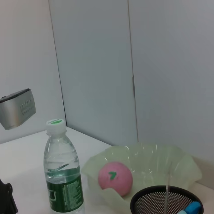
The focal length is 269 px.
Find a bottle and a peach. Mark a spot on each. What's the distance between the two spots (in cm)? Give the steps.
Bottle: pixel (61, 174), depth ≈ 43.2 cm
Peach: pixel (114, 177), depth ≈ 49.9 cm
Offset across the image ≈ 9.5 cm
Depth offset = 49.9 − 43.2 = 6.7 cm
Total distance = √(offset across the image² + depth offset²) = √(9.5² + 6.7²) = 11.6 cm
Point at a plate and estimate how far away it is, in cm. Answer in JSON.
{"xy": [163, 156], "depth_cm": 57.4}
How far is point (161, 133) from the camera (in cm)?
58.6
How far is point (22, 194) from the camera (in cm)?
57.0
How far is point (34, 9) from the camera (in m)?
0.867
